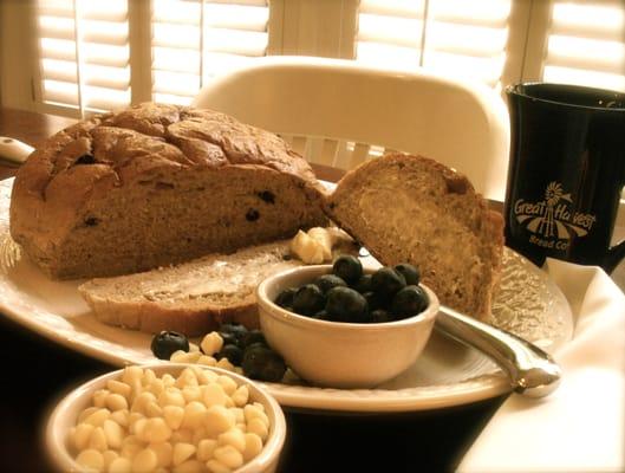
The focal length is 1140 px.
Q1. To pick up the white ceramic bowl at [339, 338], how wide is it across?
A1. 0.074 metres

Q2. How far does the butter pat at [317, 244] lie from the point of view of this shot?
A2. 0.668 metres

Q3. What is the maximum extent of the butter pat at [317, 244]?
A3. 0.035 metres

